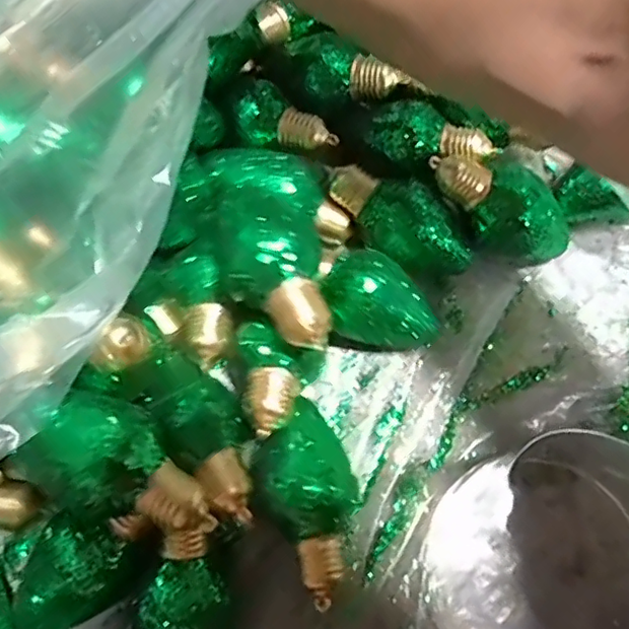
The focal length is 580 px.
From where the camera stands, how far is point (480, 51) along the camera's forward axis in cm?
21.6

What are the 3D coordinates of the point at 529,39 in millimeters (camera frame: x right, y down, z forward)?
(75, -97, 205)

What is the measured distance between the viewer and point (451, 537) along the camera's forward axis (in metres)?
0.328

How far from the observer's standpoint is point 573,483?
345mm

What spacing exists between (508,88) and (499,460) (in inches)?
8.31

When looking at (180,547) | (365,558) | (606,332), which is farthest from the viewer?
(606,332)

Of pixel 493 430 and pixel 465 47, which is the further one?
pixel 493 430

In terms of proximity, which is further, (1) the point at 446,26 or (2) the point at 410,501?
(2) the point at 410,501

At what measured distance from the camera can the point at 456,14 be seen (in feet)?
0.704

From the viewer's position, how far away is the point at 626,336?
36.3 cm

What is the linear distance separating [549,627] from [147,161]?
1.027 ft

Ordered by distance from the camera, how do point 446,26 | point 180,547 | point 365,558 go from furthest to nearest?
point 365,558, point 180,547, point 446,26

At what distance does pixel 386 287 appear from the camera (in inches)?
13.00

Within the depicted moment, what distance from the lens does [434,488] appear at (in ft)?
1.093

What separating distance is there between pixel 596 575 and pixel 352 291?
0.688 ft

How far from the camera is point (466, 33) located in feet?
0.709

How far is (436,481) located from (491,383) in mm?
68

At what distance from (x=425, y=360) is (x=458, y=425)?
4.3 cm

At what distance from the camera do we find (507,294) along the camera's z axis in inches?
14.59

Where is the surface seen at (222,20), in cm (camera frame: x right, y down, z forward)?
(-4.0, -12.7, 25.3)

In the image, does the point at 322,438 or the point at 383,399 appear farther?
the point at 383,399

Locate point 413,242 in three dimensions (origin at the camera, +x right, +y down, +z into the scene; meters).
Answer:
(0.059, -0.043, 0.350)

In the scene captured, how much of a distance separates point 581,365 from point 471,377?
6.8 centimetres
